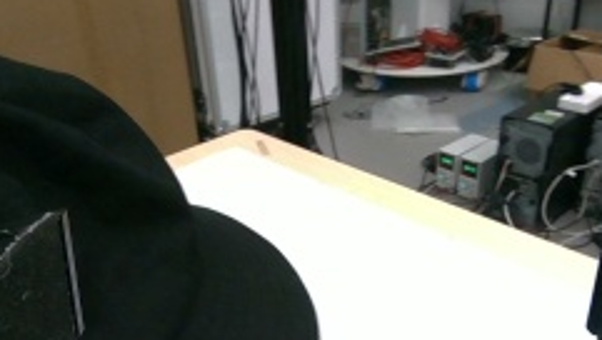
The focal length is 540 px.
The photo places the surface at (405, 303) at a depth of 0.5 m.
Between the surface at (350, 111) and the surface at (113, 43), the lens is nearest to the surface at (113, 43).
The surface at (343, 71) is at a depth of 3.4 m.
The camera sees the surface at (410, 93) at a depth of 3.2 m.
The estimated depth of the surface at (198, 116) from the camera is 2.4 m.
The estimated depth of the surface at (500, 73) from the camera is 3.4 m.
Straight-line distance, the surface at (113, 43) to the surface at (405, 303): 1.8 m.
